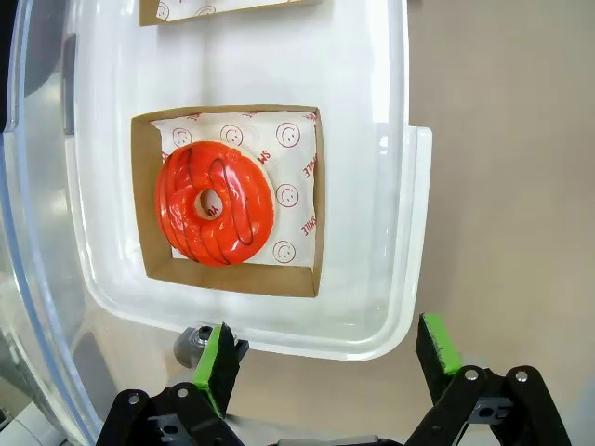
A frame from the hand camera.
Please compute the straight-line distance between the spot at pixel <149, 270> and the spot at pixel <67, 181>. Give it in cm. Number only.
13.3

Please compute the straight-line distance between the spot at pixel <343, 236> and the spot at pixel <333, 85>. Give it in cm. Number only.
10.7

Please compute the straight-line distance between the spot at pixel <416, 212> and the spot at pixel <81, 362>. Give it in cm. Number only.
46.0

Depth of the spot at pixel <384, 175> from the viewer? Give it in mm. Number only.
224

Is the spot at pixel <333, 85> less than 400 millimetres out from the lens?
Yes.

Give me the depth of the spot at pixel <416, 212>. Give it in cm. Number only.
21.1

